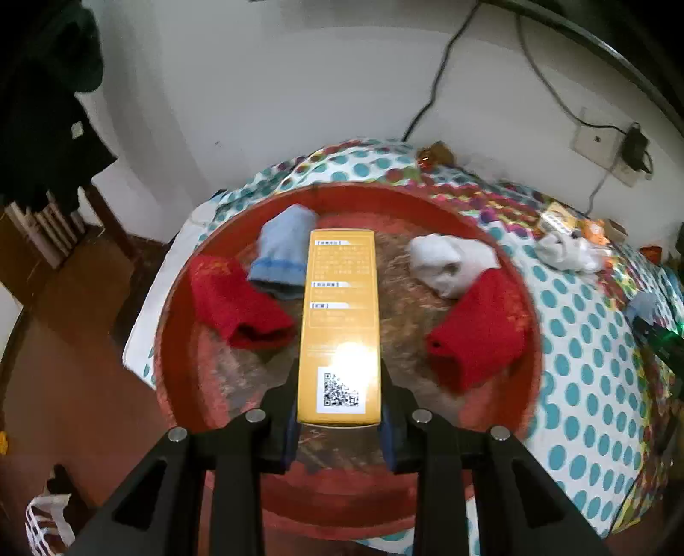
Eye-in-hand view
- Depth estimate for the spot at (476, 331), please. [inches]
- ~6.4 in
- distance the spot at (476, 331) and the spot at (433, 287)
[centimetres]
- ~8.0 cm
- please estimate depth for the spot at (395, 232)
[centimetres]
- ~29.6 cm
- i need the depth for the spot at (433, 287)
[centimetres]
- ~23.5 cm
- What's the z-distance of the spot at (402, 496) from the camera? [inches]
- ~5.5 in
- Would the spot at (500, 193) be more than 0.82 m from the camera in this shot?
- No
